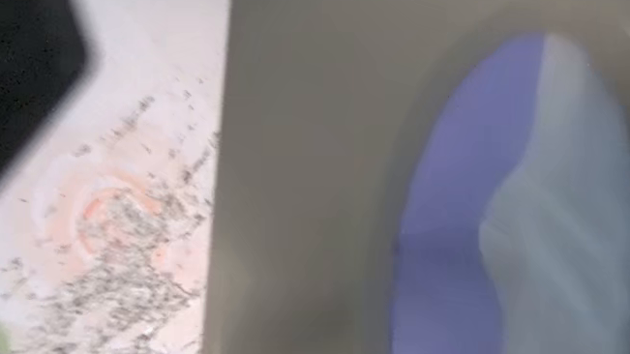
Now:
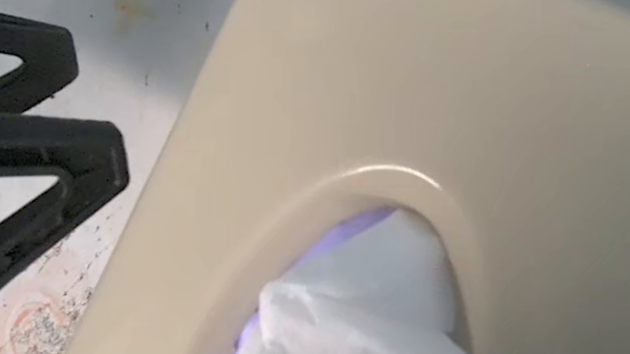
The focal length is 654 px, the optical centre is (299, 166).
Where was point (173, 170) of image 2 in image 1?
moved
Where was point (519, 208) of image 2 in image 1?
moved
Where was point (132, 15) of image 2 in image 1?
out of view
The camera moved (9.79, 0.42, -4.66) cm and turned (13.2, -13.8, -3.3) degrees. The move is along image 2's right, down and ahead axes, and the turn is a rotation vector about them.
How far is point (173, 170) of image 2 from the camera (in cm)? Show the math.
In image 1: it moved, so can't triangulate
Depth by eye ≈ 14.5 cm
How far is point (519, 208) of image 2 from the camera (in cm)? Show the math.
In image 1: it moved, so can't triangulate
Depth by eye ≈ 11.2 cm
